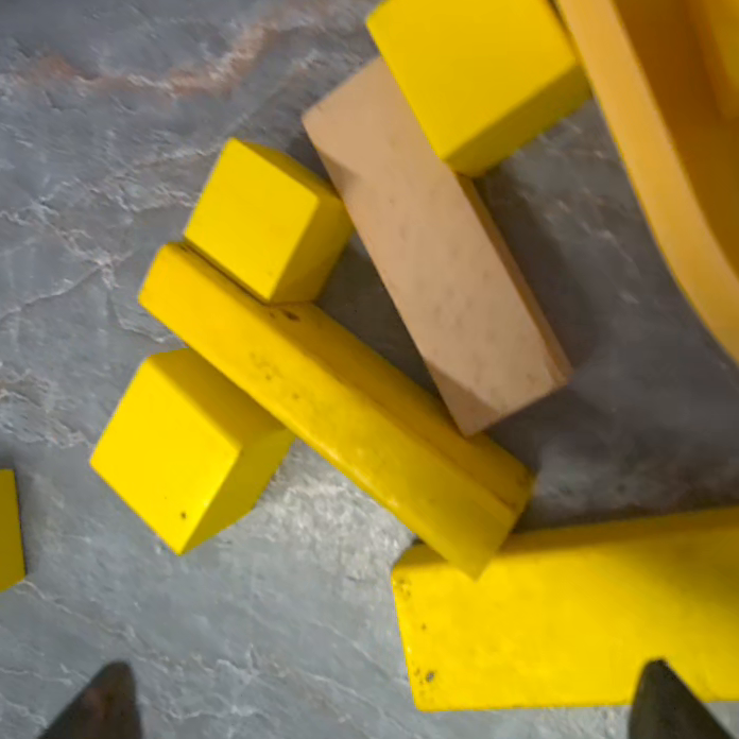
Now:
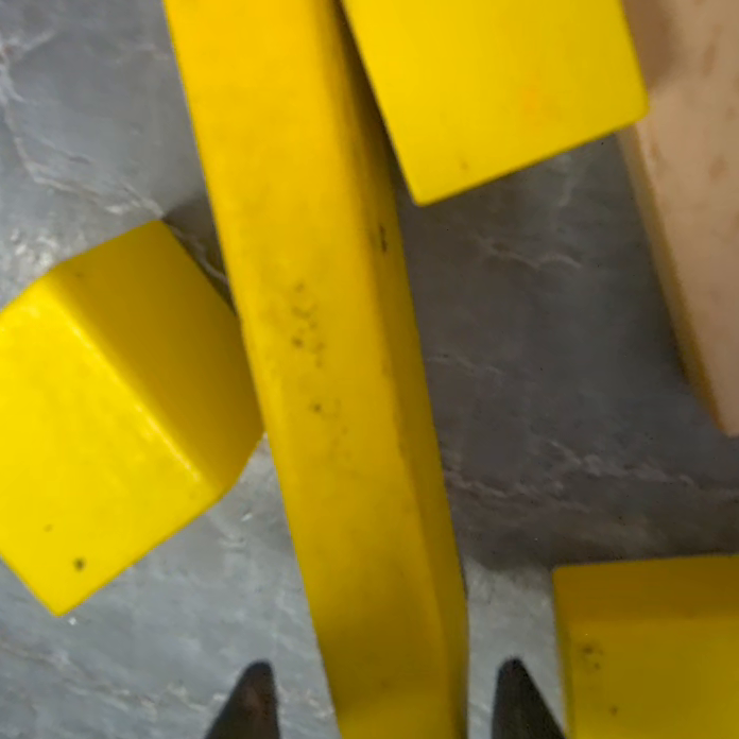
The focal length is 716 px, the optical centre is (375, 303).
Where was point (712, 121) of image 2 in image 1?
[416, 258]
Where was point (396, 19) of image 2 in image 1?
[242, 227]
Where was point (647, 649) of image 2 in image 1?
[436, 583]
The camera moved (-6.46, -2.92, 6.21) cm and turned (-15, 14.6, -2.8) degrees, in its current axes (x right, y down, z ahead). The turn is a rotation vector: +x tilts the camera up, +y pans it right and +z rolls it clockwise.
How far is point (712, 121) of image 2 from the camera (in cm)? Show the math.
Match in image 1: (416, 258)
Lens distortion: small, but non-square pixels can throw off triangulation
Depth by eye ≈ 7.9 cm
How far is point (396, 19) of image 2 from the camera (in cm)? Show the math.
Match in image 1: (242, 227)
Lens distortion: small, but non-square pixels can throw off triangulation
Depth by eye ≈ 6.8 cm
